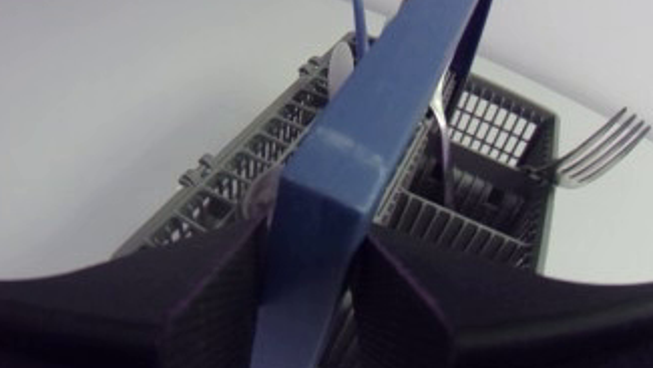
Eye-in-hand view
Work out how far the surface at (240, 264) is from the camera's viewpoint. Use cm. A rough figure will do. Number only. 8
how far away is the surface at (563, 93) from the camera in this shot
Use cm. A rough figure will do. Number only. 54
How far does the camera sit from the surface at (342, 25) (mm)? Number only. 535
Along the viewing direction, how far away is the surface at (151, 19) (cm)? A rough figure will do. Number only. 48
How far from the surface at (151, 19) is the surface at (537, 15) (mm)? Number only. 470
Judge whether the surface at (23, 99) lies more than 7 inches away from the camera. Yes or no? yes
